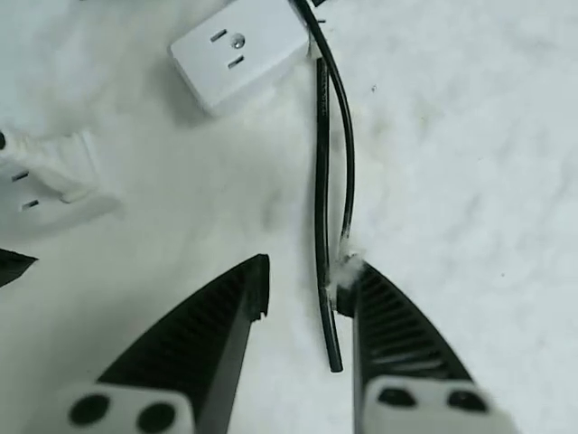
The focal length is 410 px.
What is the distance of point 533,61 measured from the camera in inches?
6.67

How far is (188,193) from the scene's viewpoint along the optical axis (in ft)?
0.57

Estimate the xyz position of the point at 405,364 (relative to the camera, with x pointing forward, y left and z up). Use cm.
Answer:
(8.7, -2.6, -3.2)

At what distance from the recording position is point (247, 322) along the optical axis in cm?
12.0

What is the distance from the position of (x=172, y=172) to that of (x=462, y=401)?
13.7 centimetres

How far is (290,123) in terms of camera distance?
17.3cm

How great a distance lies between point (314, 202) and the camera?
0.559ft

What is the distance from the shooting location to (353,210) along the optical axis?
0.559ft

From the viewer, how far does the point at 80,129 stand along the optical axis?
0.18 m

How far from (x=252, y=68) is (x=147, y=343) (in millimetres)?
105

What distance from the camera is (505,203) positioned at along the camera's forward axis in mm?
168

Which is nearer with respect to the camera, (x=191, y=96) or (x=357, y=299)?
(x=357, y=299)

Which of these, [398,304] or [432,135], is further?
[432,135]

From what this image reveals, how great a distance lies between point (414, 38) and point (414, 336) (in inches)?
5.07

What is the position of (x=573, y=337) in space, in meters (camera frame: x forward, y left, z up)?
(0.165, -0.117, -0.051)

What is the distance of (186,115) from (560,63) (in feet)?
0.51

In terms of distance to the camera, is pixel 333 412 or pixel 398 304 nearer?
pixel 398 304
